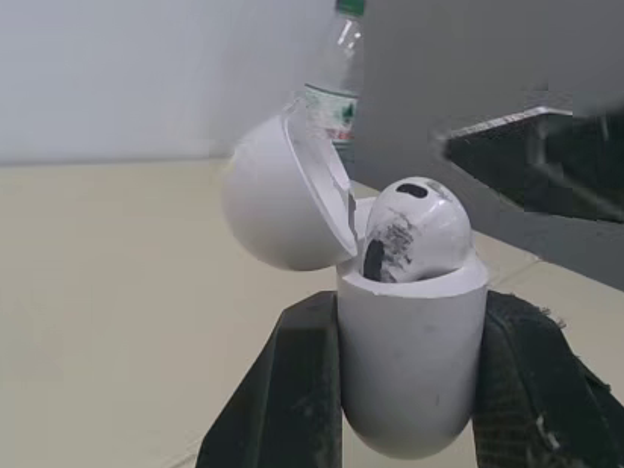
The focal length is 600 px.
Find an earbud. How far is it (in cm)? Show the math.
Location: (420, 230)
Edge pixels: (367, 230), (470, 230)
Apparent size = 470 - 367 = 103 px
Actual size ≈ 1.3 cm
Distance = focal length * actual size / apparent size = 600 * 1.3 / 103 = 7.6 cm
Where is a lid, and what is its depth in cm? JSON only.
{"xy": [349, 3], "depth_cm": 66.5}
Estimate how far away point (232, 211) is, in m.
0.08
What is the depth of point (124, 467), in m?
0.25
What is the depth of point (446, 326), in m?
0.07
